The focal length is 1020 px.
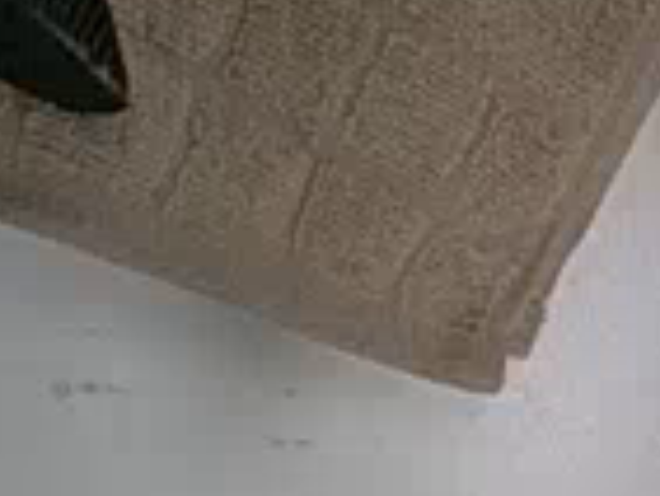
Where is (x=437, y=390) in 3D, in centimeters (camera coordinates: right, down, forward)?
(2.8, 3.7, 25.9)

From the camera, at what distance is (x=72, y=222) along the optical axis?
20.5cm

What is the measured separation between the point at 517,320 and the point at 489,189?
34 mm

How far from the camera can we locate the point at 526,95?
219mm

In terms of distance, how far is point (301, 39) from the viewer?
0.679 ft

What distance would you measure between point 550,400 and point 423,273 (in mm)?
66

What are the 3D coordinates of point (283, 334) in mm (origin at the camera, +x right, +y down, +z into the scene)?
(-10, 21, 244)

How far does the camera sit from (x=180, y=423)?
245 millimetres

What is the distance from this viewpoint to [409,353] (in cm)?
22.6

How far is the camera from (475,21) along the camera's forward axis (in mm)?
212

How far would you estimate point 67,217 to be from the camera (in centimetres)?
20.5

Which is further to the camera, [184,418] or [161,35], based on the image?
[184,418]

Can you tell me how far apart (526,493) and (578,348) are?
0.045 meters

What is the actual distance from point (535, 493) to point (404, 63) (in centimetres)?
13.3

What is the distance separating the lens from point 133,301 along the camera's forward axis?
0.233 m

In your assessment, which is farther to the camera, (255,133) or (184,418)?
(184,418)

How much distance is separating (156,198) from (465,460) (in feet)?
0.367

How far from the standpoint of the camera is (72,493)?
245 mm

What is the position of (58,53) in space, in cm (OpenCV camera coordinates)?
(-4.1, -3.0, 17.1)
